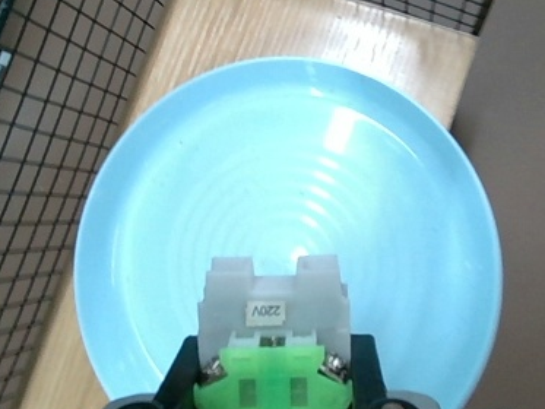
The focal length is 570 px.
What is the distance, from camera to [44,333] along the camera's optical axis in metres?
0.303

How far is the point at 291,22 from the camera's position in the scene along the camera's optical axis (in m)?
0.271

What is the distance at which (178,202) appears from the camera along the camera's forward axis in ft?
0.905

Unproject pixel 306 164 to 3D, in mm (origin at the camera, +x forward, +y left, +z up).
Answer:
(264, -16, 19)

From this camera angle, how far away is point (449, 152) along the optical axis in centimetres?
23.5

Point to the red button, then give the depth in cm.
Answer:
[272, 381], 13.5 cm

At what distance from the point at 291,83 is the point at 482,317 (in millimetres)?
131

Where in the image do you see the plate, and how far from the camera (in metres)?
(281,192), 0.267 metres

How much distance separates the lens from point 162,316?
0.897ft

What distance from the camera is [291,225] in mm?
264

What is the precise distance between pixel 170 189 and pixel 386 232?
0.104m

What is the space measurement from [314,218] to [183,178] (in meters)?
0.066

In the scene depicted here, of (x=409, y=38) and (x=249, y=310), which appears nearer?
(x=249, y=310)

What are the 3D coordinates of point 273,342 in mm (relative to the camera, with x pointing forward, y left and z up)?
(136, -1, -32)

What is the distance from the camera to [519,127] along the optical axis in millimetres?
400

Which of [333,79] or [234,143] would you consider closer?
[333,79]

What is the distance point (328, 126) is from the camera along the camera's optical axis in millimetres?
260

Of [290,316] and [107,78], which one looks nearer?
[290,316]
